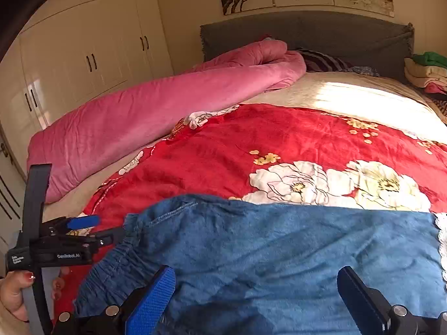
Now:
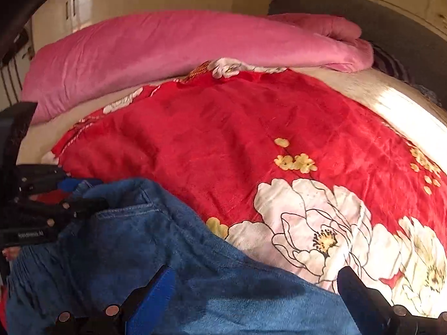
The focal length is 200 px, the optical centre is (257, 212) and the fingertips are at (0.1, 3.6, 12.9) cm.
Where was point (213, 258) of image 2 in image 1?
[239, 208]
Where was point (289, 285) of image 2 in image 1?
[283, 207]
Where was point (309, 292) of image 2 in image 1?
[296, 207]
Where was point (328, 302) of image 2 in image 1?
[310, 209]
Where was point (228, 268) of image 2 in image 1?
[248, 210]
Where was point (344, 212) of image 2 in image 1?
[304, 171]
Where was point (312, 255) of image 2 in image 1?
[292, 195]
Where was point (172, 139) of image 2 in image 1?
[186, 171]
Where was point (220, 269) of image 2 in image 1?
[245, 211]
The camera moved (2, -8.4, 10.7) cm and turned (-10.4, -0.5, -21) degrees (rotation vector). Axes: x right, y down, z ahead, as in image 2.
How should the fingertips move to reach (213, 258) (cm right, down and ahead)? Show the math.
In image 1: (239, 208)
Lens distortion: small
Without the rotation = (239, 208) rotated by (10.4, 0.5, 21) degrees = (250, 166)
Shift in y = 166 - 258 = -92 px
Pixels from centre = 166 - 212 = -46 px
Depth = (focal length * move down - pixels from centre * move ahead) / shift = (200 * (-8.4) - (-46) * 10.7) / (-92) = (-1680 - (-492.2)) / (-92) = -1187.8 / (-92) = 12.9 cm
Right of the camera = (x - centre x) * depth / focal length = (213 - 257) * 12.9 / 200 = -2.8 cm
Down from the camera = (y - centre y) * depth / focal length = (258 - 212) * 12.9 / 200 = 3.0 cm
Offset = (right, down, depth) - fingertips = (-2.8, 3.0, 12.9) - (0.1, 3.6, 12.9) = (-2.9, -0.6, 0.0) cm
Between the fingers? maybe
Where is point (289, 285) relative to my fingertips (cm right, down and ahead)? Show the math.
In image 1: (283, 207)
Lens distortion: small
Without the rotation = (283, 207) rotated by (10.4, 0.5, 21) degrees = (292, 181)
Shift in y = 181 - 285 = -104 px
Pixels from centre = 181 - 212 = -31 px
Depth = (focal length * move down - pixels from centre * move ahead) / shift = (200 * (-8.4) - (-31) * 10.7) / (-104) = (-1680 - (-331.7)) / (-104) = -1348.3 / (-104) = 13.0 cm
Right of the camera ~ 2.3 cm
Down from the camera ~ 5.0 cm
Offset = (right, down, depth) - fingertips = (2.3, 5.0, 13.0) - (0.1, 3.6, 12.9) = (2.2, 1.4, 0.1) cm
Between the fingers? maybe
